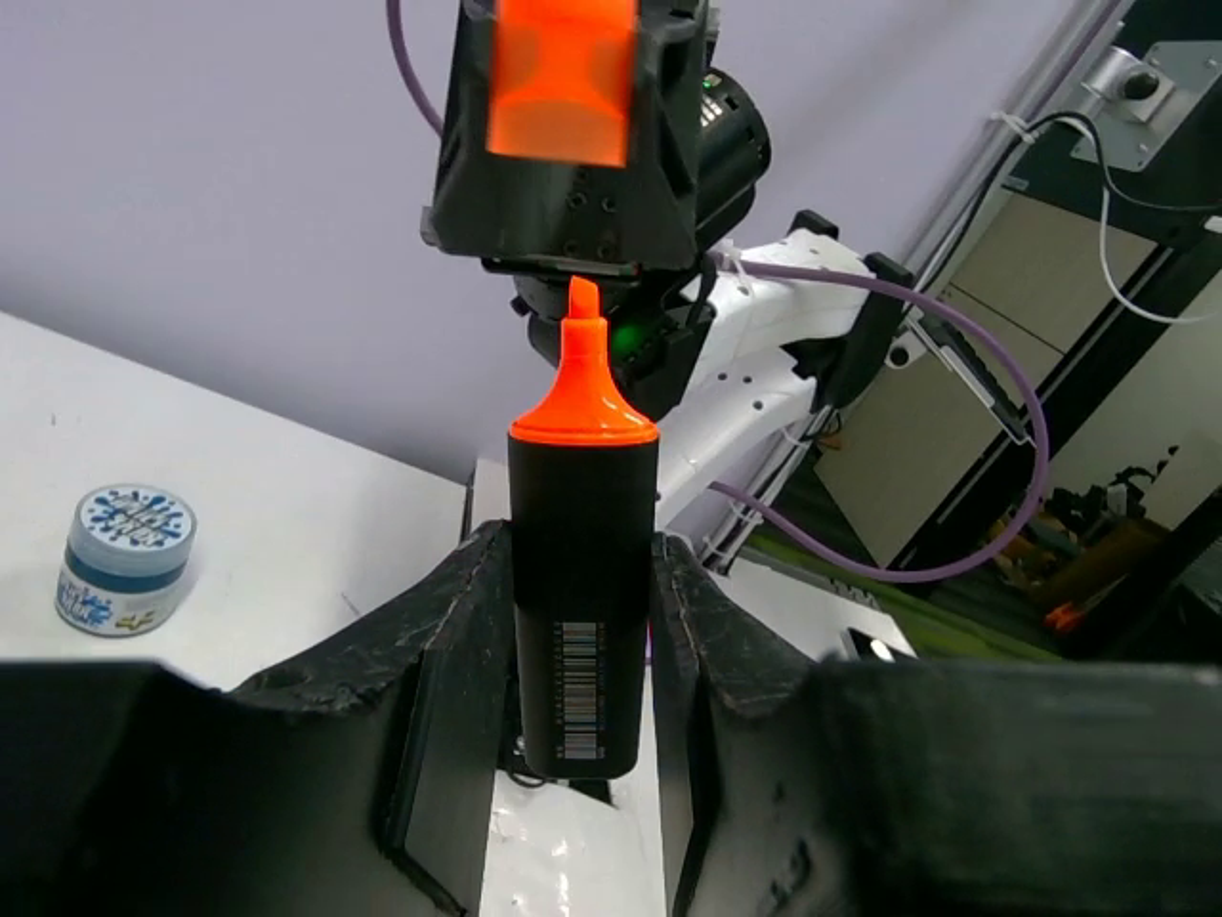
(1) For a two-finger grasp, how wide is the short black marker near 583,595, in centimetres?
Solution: about 2.6 cm
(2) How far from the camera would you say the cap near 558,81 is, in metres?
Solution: about 0.141 m
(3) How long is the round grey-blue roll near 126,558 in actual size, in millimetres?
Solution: about 92 mm
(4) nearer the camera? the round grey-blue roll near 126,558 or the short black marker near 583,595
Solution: the short black marker
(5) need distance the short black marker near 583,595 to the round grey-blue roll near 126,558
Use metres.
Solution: about 0.395 m
